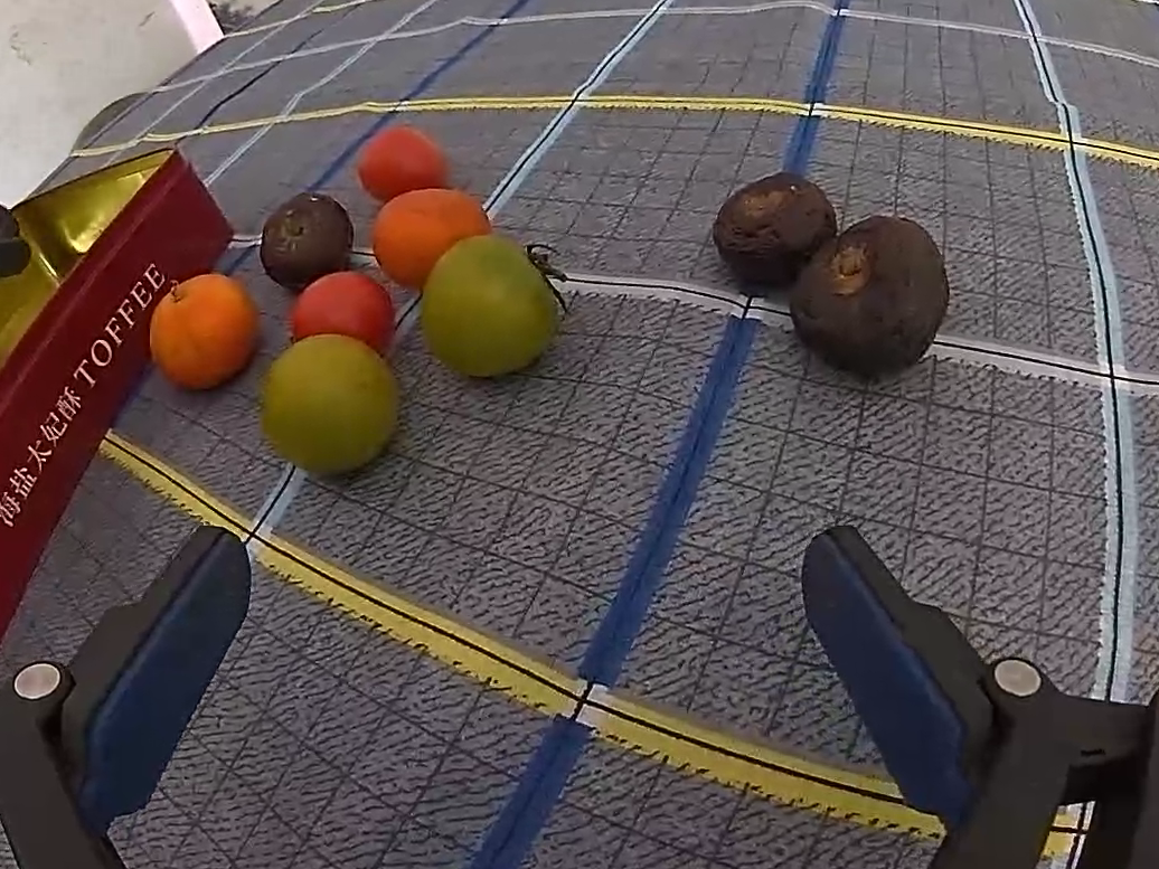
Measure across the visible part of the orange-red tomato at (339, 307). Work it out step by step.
Actual size ≈ 3.0 cm
Endpoints: (295, 301), (392, 316)
Size in the image = √((392 − 295)² + (316 − 301)²) = 98 px
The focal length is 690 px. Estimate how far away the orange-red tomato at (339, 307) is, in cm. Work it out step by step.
Distance from the camera = focal length × actual size ÷ size in the image = 690 × 3.0 ÷ 98 = 21.1 cm
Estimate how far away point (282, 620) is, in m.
0.151
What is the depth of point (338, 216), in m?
0.243
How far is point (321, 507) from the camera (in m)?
0.173
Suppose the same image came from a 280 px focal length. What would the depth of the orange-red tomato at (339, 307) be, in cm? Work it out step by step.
Distance from the camera = focal length × actual size ÷ size in the image = 280 × 3.0 ÷ 98 = 8.6 cm
